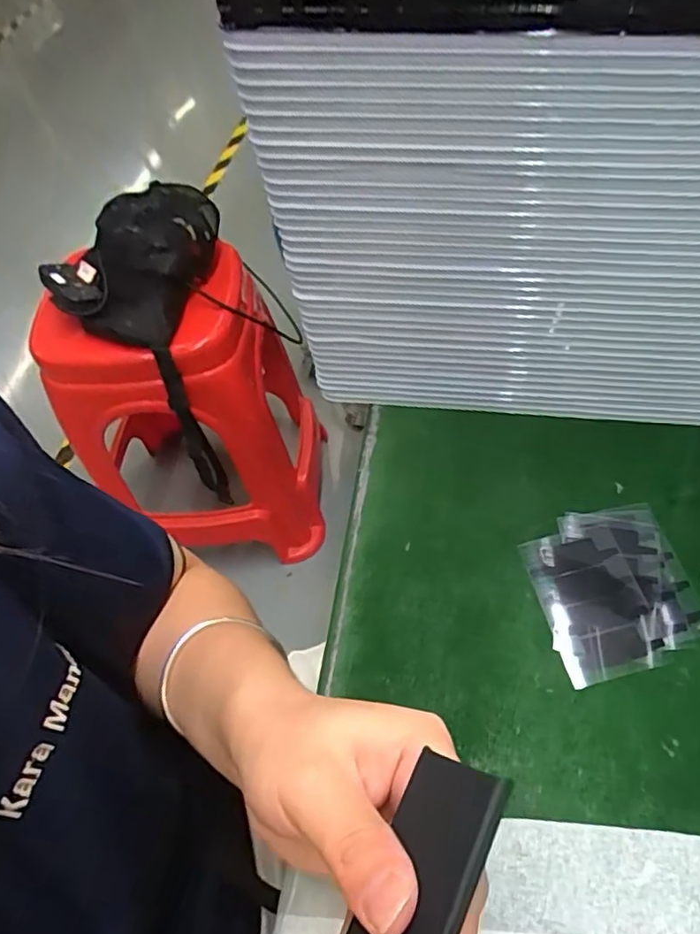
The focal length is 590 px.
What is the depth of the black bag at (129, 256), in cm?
89.7
